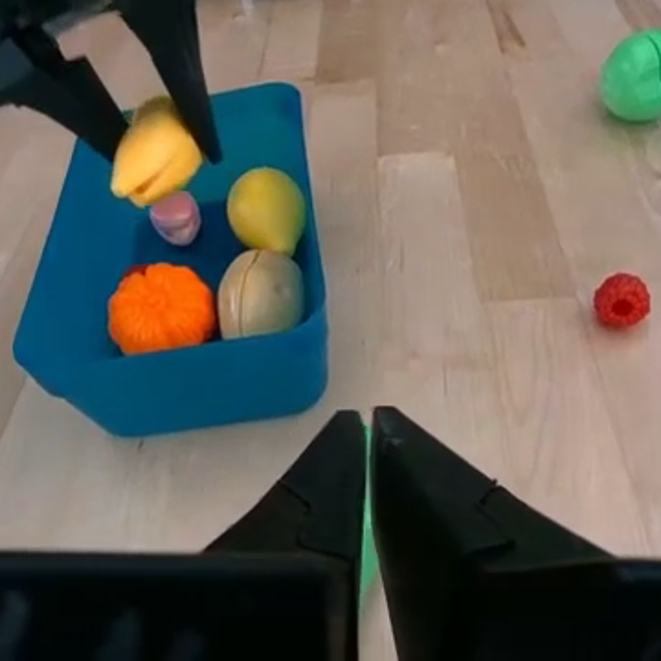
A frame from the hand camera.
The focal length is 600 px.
Prompt: how far left right up down to get on the banana at [158, 155]
Report lengths in mm. A rough figure will do. Tell me briefly.
Response: That's 70mm left and 42mm up.

Prompt: How far apart are the jaw tips and the lemon at [265, 201] in mm? A rough figure will do. Tell me briefly.
Response: Around 223mm, I'd say.

Prompt: Along the approach direction, how far must the gripper still advance to reach the banana at [158, 155] in mm? A rough figure will do. Tell me briefly.
Response: The banana at [158, 155] is 167mm ahead.

